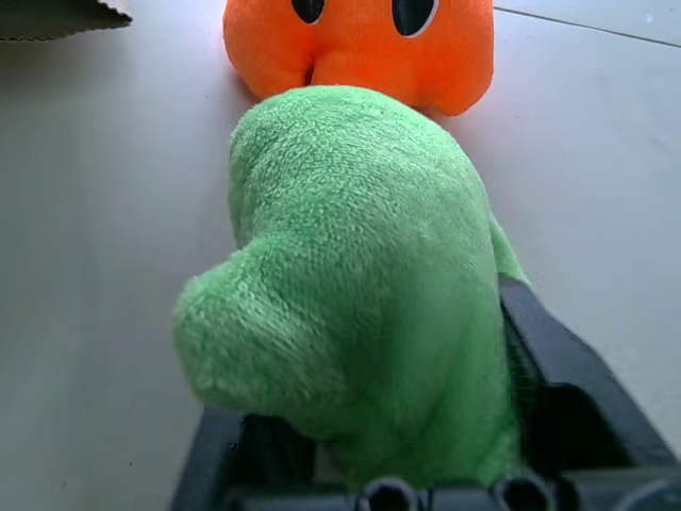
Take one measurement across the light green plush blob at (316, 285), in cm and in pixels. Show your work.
Physical size ≈ 4.8 cm
Edges: (189, 283), (495, 288)
Size in the image = √((495 − 189)² + (288 − 283)²) = 306 px
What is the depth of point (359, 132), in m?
0.070
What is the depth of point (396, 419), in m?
0.061
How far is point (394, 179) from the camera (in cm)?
6.3
